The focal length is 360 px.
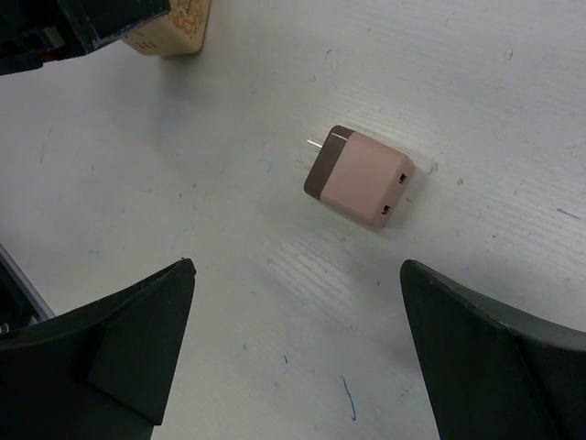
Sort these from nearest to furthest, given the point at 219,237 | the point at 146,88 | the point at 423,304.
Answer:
the point at 423,304
the point at 219,237
the point at 146,88

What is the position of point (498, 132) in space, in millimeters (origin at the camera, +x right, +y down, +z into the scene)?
(97, -46, 175)

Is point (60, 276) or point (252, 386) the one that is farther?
point (60, 276)

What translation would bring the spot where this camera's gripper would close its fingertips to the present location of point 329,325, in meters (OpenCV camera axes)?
(0.018, 0.040, 0.060)

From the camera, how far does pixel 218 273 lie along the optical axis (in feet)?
0.83

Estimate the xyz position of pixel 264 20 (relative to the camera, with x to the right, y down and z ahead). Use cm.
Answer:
(-2.6, -14.5, 25.2)

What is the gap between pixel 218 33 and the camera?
0.894 feet

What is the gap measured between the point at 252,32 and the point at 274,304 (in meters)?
0.19

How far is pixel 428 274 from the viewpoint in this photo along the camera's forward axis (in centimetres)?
12.3

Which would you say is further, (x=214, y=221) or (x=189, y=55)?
(x=189, y=55)

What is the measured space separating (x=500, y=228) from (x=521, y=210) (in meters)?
0.01

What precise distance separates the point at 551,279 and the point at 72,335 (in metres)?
0.18

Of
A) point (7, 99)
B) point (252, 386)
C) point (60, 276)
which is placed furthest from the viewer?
point (7, 99)

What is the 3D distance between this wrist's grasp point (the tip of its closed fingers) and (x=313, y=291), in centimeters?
7.1

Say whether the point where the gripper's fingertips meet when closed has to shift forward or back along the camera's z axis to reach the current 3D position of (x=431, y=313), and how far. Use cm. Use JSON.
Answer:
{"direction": "back", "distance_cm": 3.4}

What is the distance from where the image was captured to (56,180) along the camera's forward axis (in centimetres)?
36.6

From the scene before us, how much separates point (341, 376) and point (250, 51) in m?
0.22

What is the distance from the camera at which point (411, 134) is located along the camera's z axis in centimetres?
19.6

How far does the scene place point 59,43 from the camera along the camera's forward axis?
0.17m

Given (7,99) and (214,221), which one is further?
(7,99)

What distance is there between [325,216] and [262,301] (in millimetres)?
69

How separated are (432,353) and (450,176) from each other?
102 mm

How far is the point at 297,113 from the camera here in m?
0.23

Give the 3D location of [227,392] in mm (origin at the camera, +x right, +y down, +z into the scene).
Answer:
(-49, 112, 241)

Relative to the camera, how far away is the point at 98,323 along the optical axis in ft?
0.27

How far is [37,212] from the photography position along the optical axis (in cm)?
38.0

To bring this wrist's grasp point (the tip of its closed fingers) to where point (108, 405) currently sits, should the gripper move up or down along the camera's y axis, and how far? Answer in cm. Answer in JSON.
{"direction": "down", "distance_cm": 2.4}
